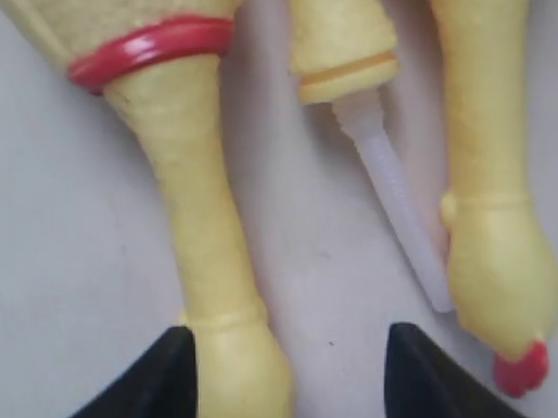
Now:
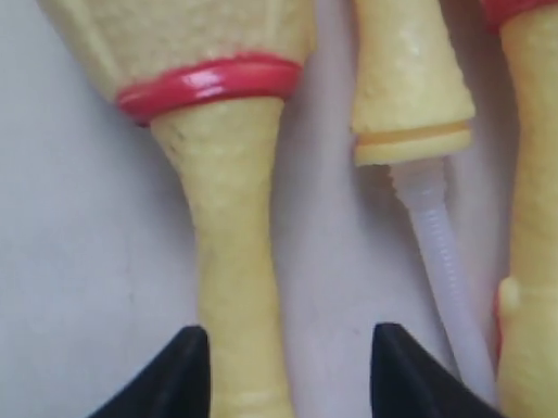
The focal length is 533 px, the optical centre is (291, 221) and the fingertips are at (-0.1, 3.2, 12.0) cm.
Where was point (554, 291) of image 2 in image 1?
[483, 198]
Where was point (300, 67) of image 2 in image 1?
[229, 22]
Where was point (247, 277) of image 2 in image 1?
[208, 217]
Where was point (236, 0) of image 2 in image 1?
out of view
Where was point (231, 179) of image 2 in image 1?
[178, 134]
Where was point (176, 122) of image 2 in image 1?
[120, 88]
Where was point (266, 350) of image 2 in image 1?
[234, 278]
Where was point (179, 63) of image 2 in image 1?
[112, 35]
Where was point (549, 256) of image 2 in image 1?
[475, 167]
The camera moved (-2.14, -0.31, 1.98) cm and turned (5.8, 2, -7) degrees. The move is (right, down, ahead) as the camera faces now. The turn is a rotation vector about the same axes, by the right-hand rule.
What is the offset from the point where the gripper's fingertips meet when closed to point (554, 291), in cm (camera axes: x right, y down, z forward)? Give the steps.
Match in image 1: (483, 198)
Lens distortion: small
Without the rotation = (483, 198) rotated by (-5.8, -2, 7) degrees = (461, 274)
Disparity in x = 461 - 554 = -93 px
Pixels from centre = 461 - 291 = 170 px
Depth = (focal length · move right - pixels from centre · move ahead) / disparity = (533 · (-2.14) - 170 · 1.98) / (-93) = (-1140.62 - 336.6) / (-93) = -1477.22 / (-93) = 15.9 cm
Right of the camera = (x - centre x) · depth / focal length = (554 - 291) · 15.9 / 533 = 7.8 cm
Down from the camera = (y - centre y) · depth / focal length = (291 - 221) · 15.9 / 533 = 2.1 cm
From the fingertips = (right, down, depth) - fingertips = (7.8, 2.1, 15.9) - (-0.1, 3.2, 12.0) = (7.9, -1.1, 3.9) cm
Between the fingers? no
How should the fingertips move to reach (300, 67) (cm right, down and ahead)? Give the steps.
Match in image 1: (229, 22)
Lens distortion: small
Without the rotation = (229, 22) rotated by (-5.8, -2, 7) degrees = (233, 74)
Disparity in x = 233 - 300 = -67 px
Pixels from centre = 233 - 291 = -58 px
Depth = (focal length · move right - pixels from centre · move ahead) / disparity = (533 · (-2.14) - (-58) · 1.98) / (-67) = (-1140.62 - (-114.84)) / (-67) = -1025.78 / (-67) = 15.3 cm
Right of the camera = (x - centre x) · depth / focal length = (300 - 291) · 15.3 / 533 = 0.3 cm
Down from the camera = (y - centre y) · depth / focal length = (67 - 221) · 15.3 / 533 = -4.4 cm
From the fingertips = (right, down, depth) - fingertips = (0.3, -4.4, 15.3) - (-0.1, 3.2, 12.0) = (0.4, -7.6, 3.3) cm
Between the fingers? no
